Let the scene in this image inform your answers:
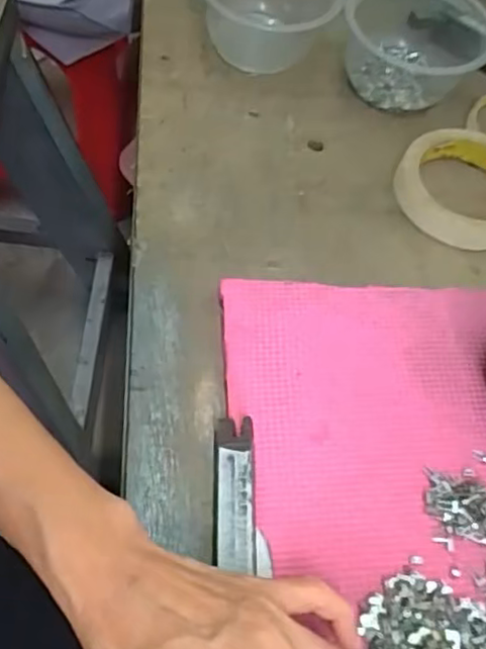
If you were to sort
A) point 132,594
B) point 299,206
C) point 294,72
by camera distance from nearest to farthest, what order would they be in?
point 132,594
point 299,206
point 294,72

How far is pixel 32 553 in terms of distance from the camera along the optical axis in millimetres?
288

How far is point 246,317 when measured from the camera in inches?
16.16

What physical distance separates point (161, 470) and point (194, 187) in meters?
0.21

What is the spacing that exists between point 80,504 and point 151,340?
0.13m

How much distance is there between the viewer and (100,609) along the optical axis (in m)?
0.28

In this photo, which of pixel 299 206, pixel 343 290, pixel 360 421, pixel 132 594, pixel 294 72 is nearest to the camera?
pixel 132 594

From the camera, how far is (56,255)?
3.852 feet

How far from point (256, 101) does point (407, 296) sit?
0.667 feet

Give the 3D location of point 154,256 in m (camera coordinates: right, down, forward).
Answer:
(-0.062, -0.047, 0.437)

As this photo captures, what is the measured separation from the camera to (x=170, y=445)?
14.87 inches

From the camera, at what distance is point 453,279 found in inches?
18.40

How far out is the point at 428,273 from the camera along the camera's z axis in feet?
1.53

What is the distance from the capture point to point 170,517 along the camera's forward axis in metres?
0.36

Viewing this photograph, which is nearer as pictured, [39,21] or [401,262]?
[401,262]

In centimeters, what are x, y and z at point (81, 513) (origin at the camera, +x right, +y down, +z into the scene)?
(-7.5, 8.6, 29.6)

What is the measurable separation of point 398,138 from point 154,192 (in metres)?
0.20

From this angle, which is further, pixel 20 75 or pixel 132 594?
pixel 20 75

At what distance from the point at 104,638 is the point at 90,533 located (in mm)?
43

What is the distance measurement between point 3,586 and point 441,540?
338 mm

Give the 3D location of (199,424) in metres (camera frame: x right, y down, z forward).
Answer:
(-0.027, 0.058, 0.387)

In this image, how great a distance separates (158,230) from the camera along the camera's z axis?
445 mm

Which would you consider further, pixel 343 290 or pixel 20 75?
pixel 20 75
